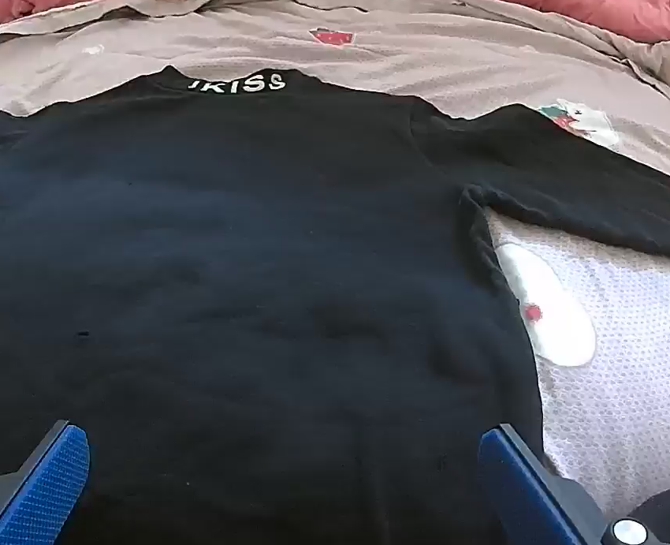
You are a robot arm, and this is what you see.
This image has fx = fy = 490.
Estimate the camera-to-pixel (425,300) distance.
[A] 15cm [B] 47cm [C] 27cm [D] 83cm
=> [C]
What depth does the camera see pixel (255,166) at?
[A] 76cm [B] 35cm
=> [B]
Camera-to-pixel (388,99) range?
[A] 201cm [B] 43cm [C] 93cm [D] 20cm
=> [B]
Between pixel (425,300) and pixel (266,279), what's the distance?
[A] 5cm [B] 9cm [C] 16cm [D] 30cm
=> [B]
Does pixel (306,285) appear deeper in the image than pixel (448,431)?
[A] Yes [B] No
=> [A]
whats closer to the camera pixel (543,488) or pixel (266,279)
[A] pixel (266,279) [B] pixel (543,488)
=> [B]
